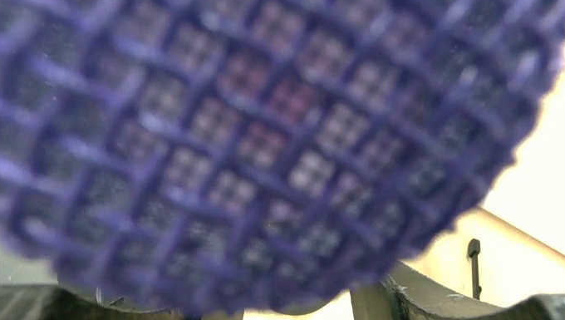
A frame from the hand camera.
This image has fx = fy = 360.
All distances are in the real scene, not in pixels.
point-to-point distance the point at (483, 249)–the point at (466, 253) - 0.8 inches.
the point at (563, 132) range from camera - 18.3 inches.
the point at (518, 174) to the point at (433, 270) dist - 6.9 inches.
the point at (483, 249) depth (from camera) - 16.1 inches.
